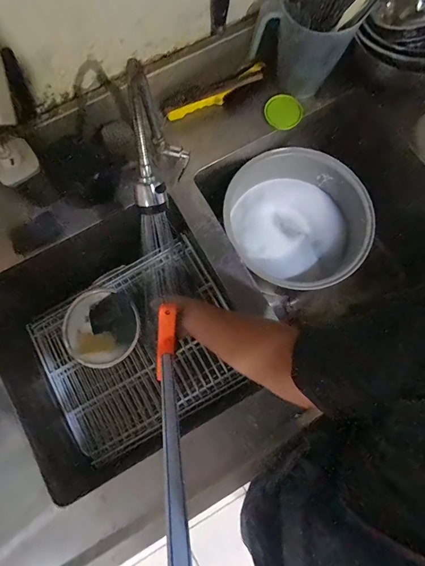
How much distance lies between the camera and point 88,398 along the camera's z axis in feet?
2.48

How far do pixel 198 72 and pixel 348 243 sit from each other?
53.0 cm

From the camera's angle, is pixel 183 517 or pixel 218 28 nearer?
pixel 183 517

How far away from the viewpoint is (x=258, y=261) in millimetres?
843

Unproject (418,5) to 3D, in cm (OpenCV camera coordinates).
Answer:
(43.3, -58.3, 67.0)

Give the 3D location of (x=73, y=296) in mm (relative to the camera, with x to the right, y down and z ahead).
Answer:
(-360, 36, 828)

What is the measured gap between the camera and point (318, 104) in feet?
2.33

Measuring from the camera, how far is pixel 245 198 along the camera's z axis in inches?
33.02

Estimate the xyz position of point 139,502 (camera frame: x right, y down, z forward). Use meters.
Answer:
(-0.130, 0.393, 0.569)

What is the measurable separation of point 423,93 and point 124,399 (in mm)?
917

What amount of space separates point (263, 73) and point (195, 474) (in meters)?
0.81

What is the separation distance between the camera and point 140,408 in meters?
0.75

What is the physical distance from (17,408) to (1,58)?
59.6 cm

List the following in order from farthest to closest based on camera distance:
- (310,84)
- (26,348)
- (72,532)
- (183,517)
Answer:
(26,348) > (310,84) > (72,532) > (183,517)

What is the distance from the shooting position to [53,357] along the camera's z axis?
78.5 centimetres

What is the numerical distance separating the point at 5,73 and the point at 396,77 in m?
0.72

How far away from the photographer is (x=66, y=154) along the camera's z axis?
63.4 cm

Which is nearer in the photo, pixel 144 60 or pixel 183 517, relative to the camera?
pixel 183 517

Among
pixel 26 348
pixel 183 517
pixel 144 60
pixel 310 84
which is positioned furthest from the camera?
pixel 26 348

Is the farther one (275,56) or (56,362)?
(56,362)

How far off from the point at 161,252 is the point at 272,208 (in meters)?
0.32

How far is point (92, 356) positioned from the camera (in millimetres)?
696

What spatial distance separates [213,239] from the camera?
2.175 feet
